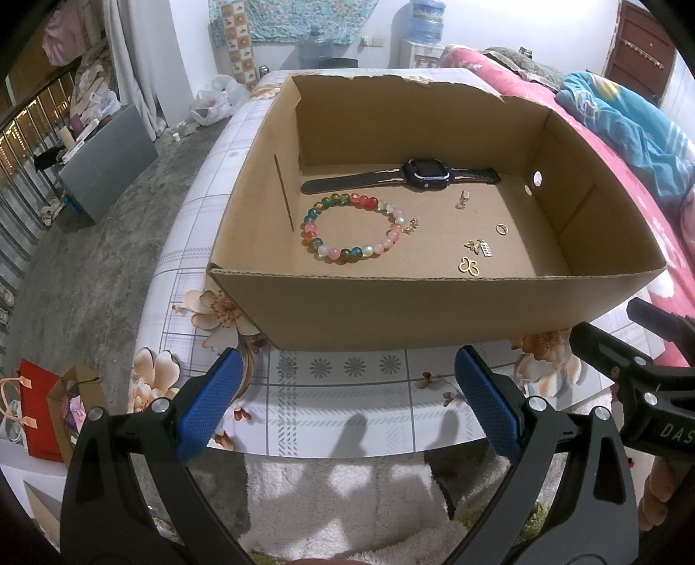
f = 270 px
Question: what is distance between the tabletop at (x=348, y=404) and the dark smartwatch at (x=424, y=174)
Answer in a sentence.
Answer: Going straight from the tabletop at (x=348, y=404) to the dark smartwatch at (x=424, y=174) covers 22.9 cm.

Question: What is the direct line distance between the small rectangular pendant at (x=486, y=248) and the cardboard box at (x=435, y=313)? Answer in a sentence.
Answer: Taking depth into account, the small rectangular pendant at (x=486, y=248) and the cardboard box at (x=435, y=313) are 14.8 cm apart.

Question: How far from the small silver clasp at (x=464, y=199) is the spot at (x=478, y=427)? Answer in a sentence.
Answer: The estimated distance from the small silver clasp at (x=464, y=199) to the spot at (x=478, y=427) is 22.0 cm.

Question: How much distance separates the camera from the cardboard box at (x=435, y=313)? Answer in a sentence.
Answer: As far as I can tell, the cardboard box at (x=435, y=313) is 11.7 cm from the camera.

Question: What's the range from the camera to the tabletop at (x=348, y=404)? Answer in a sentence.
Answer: The tabletop at (x=348, y=404) lies at roughly 16.6 cm from the camera.

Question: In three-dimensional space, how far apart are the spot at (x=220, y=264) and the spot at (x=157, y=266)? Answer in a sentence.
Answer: From the spot at (x=220, y=264) to the spot at (x=157, y=266) it is 20.3 cm.

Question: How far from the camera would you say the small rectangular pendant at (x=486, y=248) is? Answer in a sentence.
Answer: Along the camera's viewing axis, the small rectangular pendant at (x=486, y=248) is 22.7 cm out.

